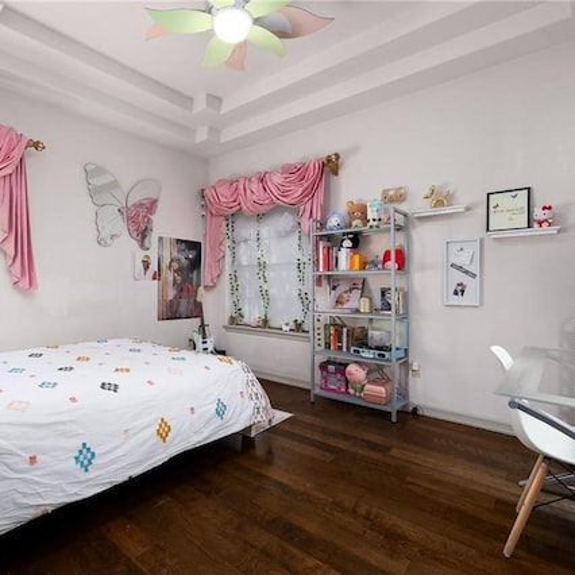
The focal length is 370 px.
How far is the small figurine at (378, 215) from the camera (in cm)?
323.6
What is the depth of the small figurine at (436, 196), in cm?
303.9
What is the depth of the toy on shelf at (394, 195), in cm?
329.2
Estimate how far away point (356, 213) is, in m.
3.404
